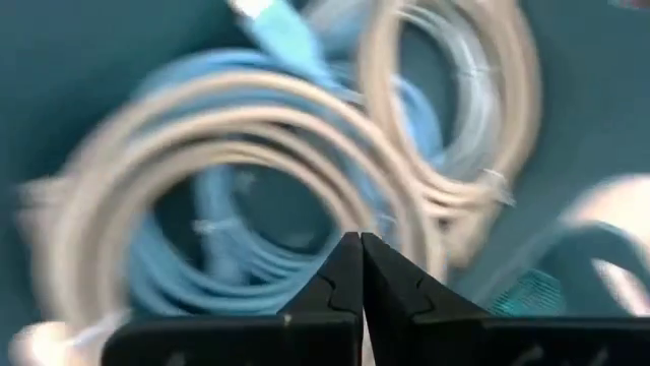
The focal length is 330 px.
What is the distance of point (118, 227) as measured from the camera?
0.432 ft

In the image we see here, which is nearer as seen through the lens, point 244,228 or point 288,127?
point 288,127

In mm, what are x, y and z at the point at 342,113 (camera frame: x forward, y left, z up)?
(132, -6, 29)

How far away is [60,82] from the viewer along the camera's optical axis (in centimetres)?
13.4

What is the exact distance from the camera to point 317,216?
166mm

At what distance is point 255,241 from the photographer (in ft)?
0.542

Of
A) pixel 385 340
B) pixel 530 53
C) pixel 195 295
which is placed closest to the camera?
pixel 385 340

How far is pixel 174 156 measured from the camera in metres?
0.131

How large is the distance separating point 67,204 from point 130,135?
35mm

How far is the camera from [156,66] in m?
0.139

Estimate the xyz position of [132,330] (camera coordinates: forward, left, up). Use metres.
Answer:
(0.035, 0.021, -0.016)

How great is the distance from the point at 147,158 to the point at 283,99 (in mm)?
57

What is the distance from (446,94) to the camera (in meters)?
0.186

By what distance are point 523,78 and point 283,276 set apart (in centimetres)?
16.7

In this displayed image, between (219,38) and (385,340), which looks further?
(219,38)

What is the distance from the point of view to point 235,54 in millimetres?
131

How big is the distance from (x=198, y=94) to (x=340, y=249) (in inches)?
3.28

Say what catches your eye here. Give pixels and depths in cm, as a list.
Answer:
- blue plug [266, 22]: 12.8 cm
